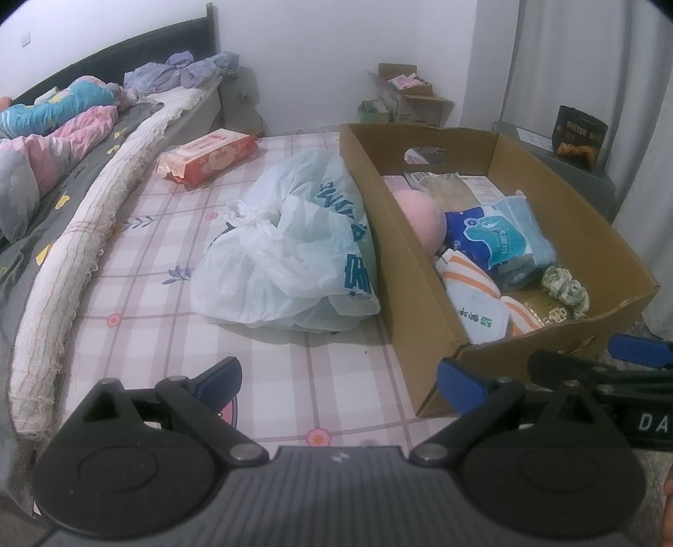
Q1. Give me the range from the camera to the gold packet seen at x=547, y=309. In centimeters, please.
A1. About 29.6 centimetres

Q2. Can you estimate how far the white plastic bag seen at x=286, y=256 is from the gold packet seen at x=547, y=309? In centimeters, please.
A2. About 28.3 centimetres

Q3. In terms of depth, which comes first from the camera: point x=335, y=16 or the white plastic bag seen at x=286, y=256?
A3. The white plastic bag seen at x=286, y=256

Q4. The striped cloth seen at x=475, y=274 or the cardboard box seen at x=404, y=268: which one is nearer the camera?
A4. The cardboard box

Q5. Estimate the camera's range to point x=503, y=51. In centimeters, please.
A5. About 114.7 centimetres

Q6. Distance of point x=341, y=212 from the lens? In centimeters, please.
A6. About 28.3 centimetres

